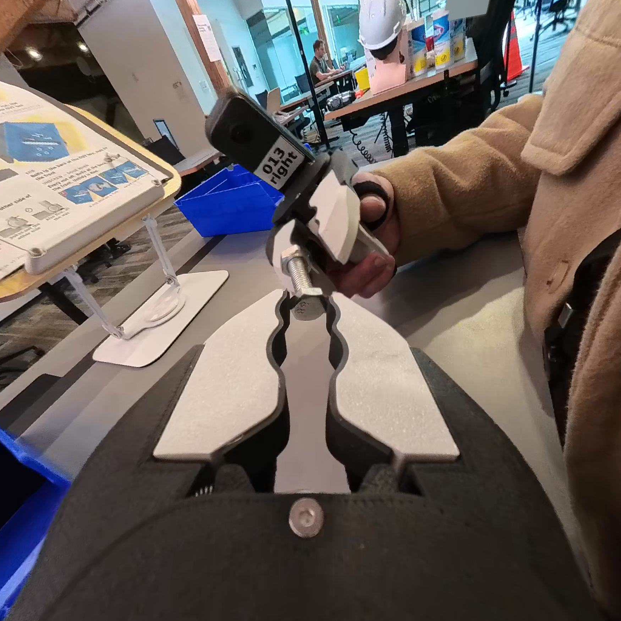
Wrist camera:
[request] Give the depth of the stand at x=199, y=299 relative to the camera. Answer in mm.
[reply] 486
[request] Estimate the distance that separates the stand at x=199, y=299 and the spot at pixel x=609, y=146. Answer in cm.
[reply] 48.7
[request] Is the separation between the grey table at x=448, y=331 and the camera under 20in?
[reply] Yep
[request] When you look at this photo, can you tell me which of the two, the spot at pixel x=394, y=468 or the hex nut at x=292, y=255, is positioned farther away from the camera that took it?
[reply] hex nut at x=292, y=255
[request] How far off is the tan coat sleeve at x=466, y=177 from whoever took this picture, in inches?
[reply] 12.1
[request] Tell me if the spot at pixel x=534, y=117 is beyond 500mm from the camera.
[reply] Nope
